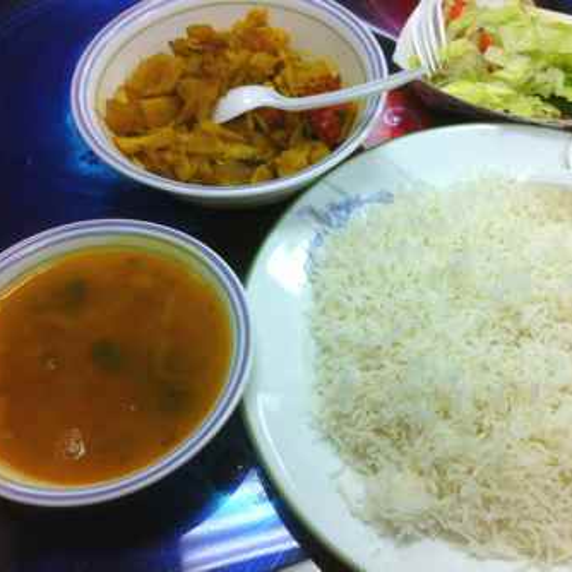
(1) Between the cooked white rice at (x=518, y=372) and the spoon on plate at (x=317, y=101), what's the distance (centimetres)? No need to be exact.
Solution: 17
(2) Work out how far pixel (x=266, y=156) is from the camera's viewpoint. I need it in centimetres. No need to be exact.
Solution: 47
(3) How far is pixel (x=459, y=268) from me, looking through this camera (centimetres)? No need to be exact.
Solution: 45
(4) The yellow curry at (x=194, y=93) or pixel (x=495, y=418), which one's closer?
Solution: pixel (x=495, y=418)
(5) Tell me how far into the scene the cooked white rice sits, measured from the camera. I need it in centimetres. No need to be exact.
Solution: 41
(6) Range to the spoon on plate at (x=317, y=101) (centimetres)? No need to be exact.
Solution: 47
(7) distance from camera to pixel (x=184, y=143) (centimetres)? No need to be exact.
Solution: 46
